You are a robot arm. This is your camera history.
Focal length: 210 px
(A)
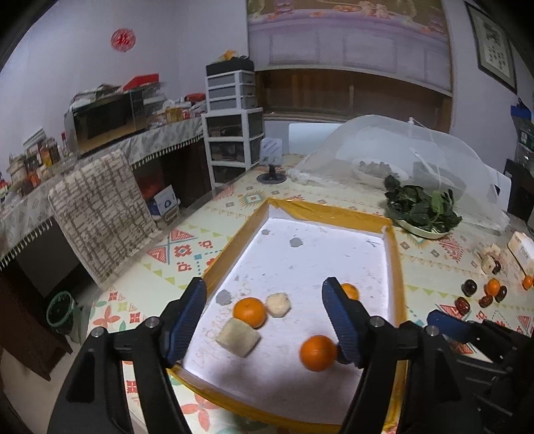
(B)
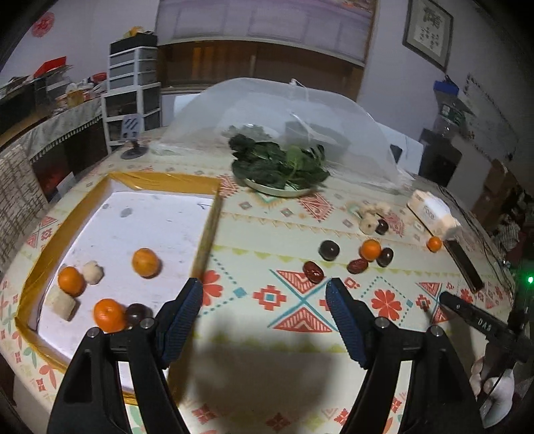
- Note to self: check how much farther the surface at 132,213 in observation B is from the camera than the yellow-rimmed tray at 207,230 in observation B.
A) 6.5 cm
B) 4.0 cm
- B
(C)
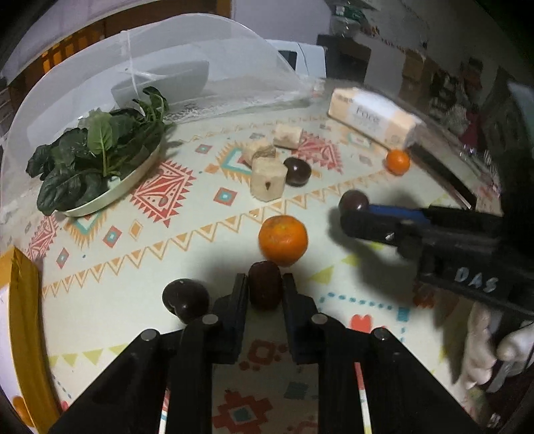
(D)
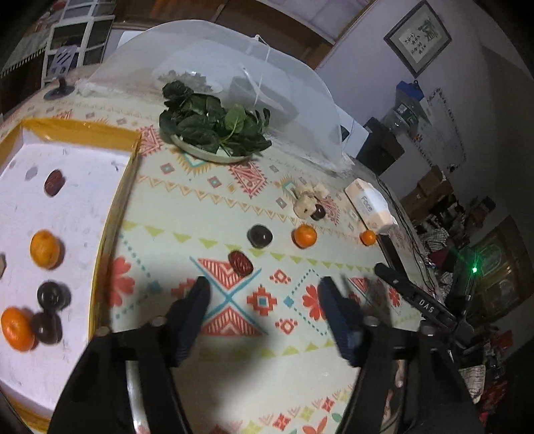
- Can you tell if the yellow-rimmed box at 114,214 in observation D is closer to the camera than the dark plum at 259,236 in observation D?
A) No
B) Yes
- B
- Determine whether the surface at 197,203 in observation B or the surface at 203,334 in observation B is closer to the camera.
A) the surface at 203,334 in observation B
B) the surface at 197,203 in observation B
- A
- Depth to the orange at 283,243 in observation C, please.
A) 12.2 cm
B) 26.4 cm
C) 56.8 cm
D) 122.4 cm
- A
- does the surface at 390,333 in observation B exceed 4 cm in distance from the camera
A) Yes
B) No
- A
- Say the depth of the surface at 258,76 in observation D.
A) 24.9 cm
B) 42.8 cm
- B
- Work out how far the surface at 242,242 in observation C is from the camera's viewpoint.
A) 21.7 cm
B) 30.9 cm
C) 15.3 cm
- C
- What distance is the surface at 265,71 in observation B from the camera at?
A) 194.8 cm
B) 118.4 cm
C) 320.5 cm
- B
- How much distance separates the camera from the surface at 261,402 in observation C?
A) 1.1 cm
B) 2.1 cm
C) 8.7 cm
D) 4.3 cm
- C
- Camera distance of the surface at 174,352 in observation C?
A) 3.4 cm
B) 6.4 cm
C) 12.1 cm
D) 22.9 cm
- B
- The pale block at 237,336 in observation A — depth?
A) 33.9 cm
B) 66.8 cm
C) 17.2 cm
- C
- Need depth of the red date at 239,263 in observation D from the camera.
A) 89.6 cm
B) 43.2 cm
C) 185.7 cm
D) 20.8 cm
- D
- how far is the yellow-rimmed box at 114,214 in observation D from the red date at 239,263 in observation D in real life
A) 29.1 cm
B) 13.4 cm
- B
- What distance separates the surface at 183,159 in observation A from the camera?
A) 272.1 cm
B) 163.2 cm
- B
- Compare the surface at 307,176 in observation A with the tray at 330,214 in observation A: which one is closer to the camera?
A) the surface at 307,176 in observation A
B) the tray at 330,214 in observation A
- B
